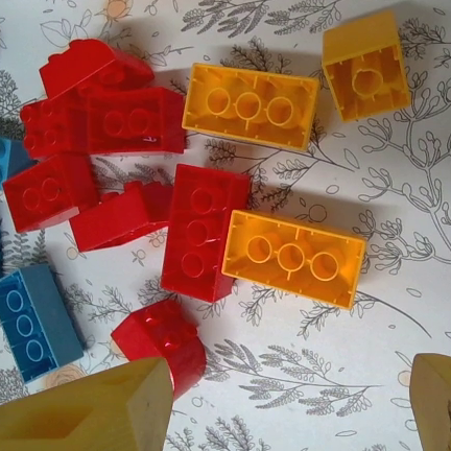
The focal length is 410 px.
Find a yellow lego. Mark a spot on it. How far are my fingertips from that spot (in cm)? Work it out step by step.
Where the fingertips would meet: at (291, 374), depth ≈ 9.3 cm
Yellow lego: at (254, 107), depth ≈ 19.4 cm
Forward = object depth − fingertip depth = 19.4 − 9.3 = 10.1 cm
Right of the fingertips ≈ -1.6 cm
Down from the fingertips ≈ -8.9 cm
Distance = √(forward² + right² + down²) = √(10.1² + (-1.6)² + (-8.9)²) = 13.6 cm
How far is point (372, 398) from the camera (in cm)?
19.9
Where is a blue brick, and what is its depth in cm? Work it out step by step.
Location: (43, 338)
Edge pixels: (14, 271), (55, 369)
Size in the image = √((55 − 14)² + (369 − 271)²) = 106 px
Physical size ≈ 6.3 cm
Depth = focal length × physical size ÷ size in the image = 410 × 6.3 ÷ 106 = 24.4 cm
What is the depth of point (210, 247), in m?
0.199
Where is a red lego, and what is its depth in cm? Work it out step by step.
Location: (207, 193)
Edge pixels: (193, 297), (214, 170)
Size in the image = √((214 − 193)² + (297 − 170)²) = 129 px
Physical size ≈ 6.3 cm
Depth = focal length × physical size ÷ size in the image = 410 × 6.3 ÷ 129 = 20.0 cm
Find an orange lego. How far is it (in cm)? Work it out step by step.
Location: (281, 253)
Edge pixels: (228, 240), (358, 274)
Size in the image = √((358 − 228)² + (274 − 240)²) = 134 px
Physical size ≈ 6.3 cm
Depth = focal length × physical size ÷ size in the image = 410 × 6.3 ÷ 134 = 19.3 cm
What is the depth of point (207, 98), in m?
0.195
